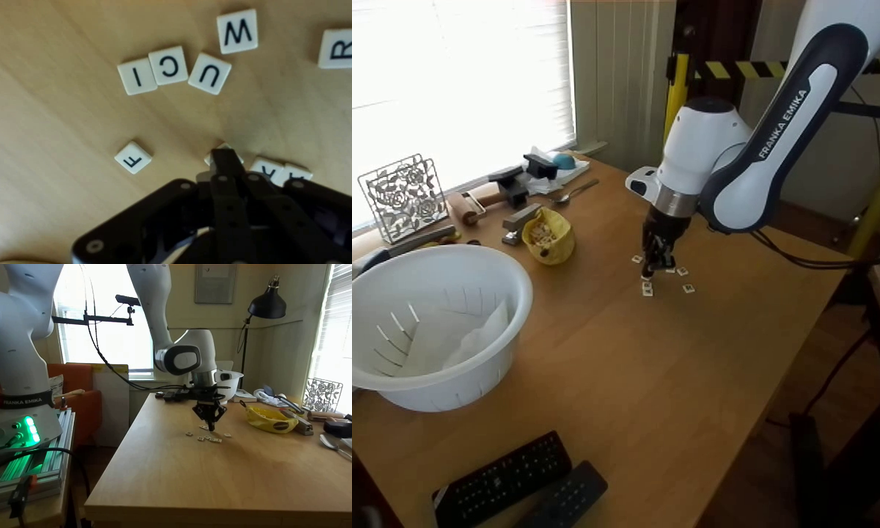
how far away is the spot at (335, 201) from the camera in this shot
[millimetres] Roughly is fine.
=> 108 mm.
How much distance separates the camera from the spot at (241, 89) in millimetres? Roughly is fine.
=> 152 mm.
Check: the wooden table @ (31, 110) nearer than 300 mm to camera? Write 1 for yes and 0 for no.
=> 1
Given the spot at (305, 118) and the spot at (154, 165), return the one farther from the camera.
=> The spot at (154, 165).
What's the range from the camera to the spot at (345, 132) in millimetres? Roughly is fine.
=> 157 mm.
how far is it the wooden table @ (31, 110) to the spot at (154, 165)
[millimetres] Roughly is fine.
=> 87 mm.
